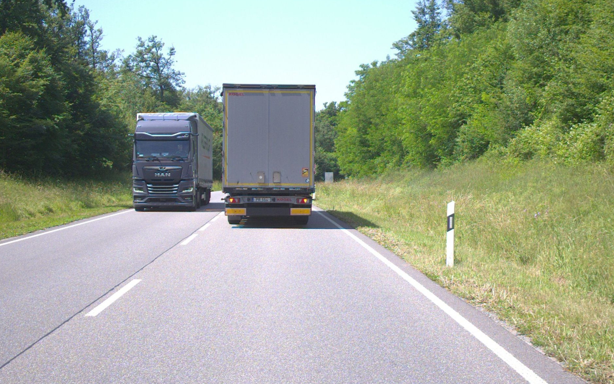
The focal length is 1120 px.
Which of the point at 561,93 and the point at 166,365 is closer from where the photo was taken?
the point at 166,365

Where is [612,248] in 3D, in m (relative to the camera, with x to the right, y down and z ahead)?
(4.66, 0.85, 17.15)

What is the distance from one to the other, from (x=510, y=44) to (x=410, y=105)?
787 inches

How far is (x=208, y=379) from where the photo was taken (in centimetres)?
834

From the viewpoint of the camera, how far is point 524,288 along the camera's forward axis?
1515cm

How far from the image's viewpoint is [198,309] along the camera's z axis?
12.6 metres

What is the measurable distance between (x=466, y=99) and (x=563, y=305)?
45715 mm

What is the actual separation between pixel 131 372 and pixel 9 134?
1990 inches

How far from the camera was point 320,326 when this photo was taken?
37.1 ft

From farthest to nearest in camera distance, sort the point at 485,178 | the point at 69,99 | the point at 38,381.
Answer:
the point at 69,99 > the point at 485,178 > the point at 38,381

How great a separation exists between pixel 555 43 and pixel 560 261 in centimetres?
3089

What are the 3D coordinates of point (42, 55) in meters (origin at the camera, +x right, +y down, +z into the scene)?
(-14.46, -7.42, 61.45)

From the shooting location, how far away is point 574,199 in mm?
28781

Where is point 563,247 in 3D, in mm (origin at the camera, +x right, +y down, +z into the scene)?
(3865, 827, 16911)

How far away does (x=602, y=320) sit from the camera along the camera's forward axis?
39.2 feet

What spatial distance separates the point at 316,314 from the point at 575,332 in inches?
117

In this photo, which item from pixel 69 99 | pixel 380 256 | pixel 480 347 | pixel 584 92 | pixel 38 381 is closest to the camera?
pixel 38 381

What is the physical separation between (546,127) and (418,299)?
30.9 meters

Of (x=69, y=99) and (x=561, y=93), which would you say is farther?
(x=69, y=99)

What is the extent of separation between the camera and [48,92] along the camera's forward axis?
59362 mm

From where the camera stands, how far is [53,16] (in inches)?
2710

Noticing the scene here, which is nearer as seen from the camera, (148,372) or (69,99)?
(148,372)

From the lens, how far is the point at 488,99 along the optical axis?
54.7m
